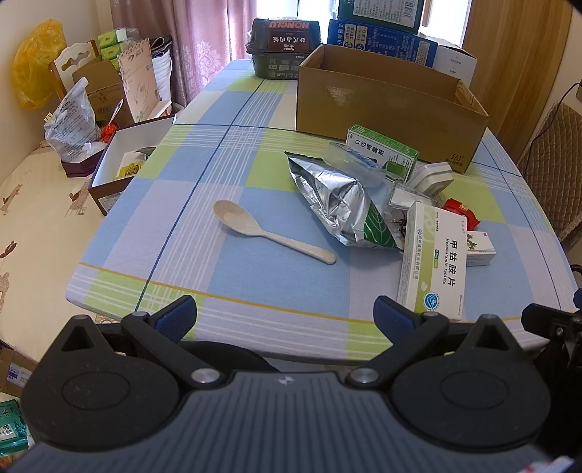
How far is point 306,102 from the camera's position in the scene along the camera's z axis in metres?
0.418

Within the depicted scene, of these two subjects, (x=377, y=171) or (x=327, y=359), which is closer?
(x=327, y=359)

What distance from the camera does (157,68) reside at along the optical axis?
1.200 meters

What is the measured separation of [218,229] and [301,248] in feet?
0.362

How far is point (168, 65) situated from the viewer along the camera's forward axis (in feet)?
4.227

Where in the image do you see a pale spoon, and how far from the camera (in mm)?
(240, 219), 341 mm

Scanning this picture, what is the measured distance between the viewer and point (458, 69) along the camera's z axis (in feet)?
1.645

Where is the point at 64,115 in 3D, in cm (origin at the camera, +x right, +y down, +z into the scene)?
(-88.6, -47.2, 74.5)

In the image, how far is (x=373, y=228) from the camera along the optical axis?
0.958 feet

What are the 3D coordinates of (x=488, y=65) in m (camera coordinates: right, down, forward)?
(0.690, -0.564, 0.583)

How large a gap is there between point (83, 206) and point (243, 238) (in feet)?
2.489

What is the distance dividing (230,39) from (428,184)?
161.1cm

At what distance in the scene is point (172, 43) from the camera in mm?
1272

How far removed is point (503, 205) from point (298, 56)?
575 mm

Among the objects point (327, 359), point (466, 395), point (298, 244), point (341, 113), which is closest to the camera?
point (466, 395)

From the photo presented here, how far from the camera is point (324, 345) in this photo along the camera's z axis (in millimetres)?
248

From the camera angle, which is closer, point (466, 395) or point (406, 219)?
point (466, 395)

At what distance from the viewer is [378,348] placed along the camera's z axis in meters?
0.245
